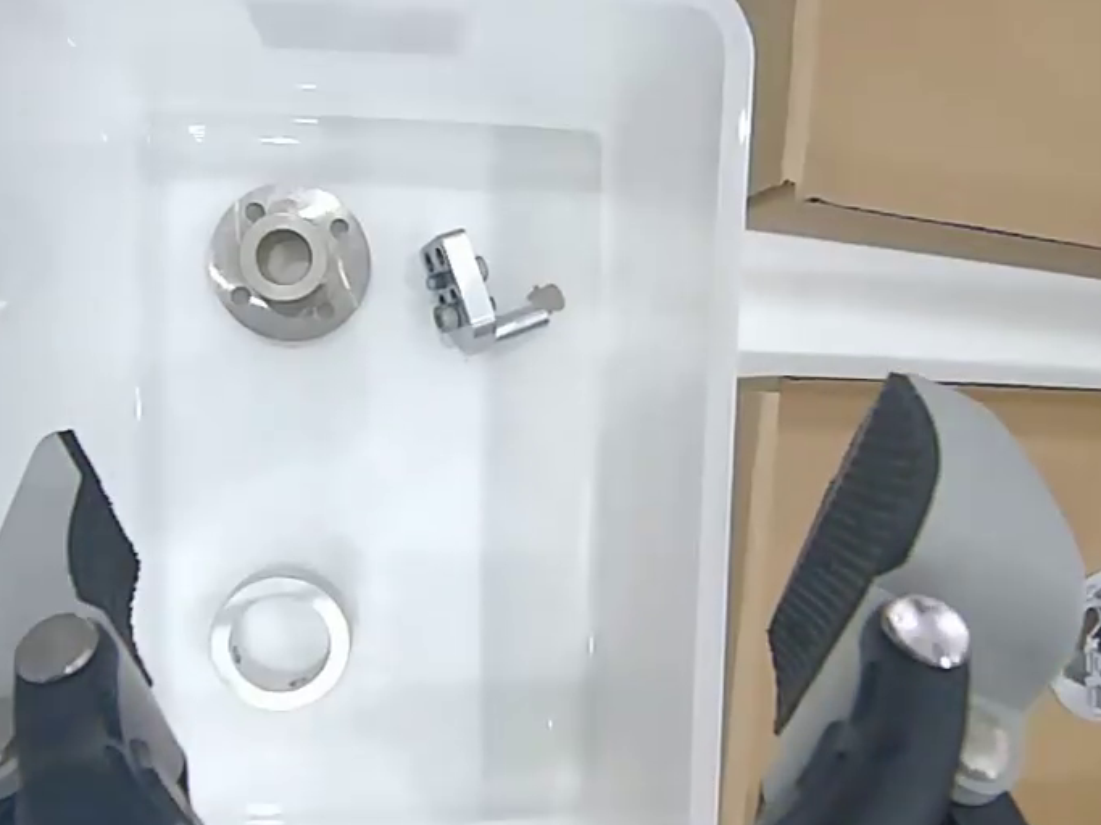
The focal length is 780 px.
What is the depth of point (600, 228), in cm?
29.7
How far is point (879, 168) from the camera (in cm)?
31.5
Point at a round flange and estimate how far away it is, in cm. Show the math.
Location: (292, 266)
Endpoints: (208, 263), (369, 263)
Span in the image = 369 - 208 = 161 px
Real span ≈ 5.7 cm
Distance from the camera = focal length * real span / span in the image = 780 * 5.7 / 161 = 27.6 cm
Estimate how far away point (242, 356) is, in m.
0.286
